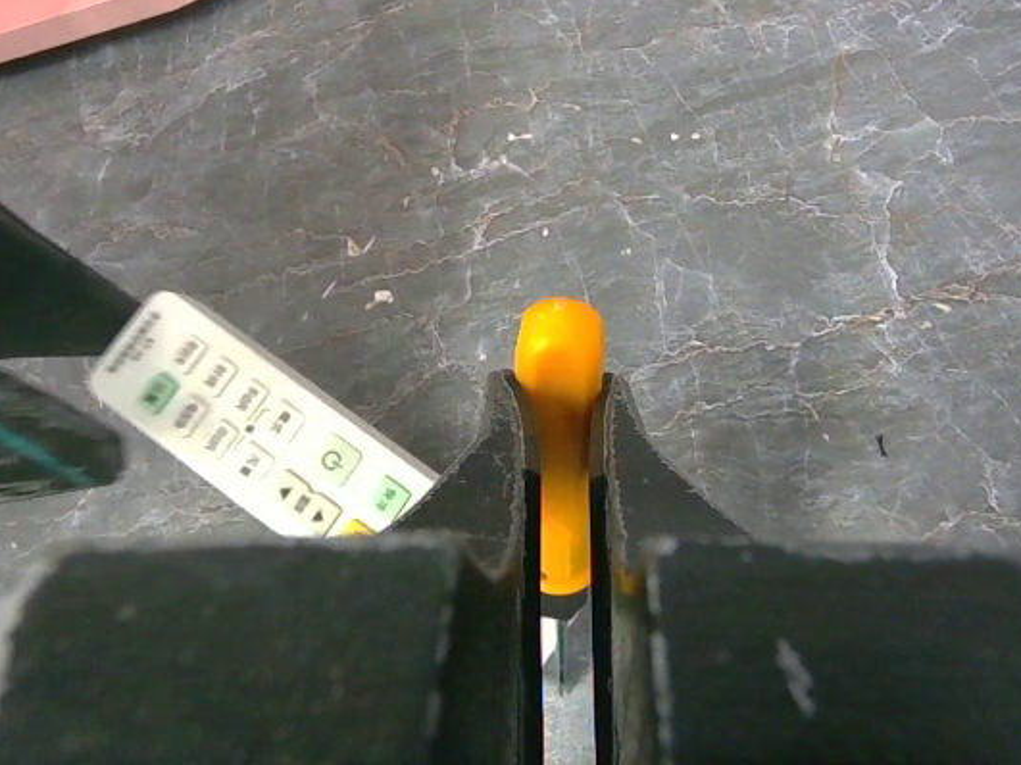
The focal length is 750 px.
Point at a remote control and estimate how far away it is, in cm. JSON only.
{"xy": [183, 375], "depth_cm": 21.0}
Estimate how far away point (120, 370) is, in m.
0.21
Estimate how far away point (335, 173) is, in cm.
29.5
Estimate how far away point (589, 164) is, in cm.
26.5
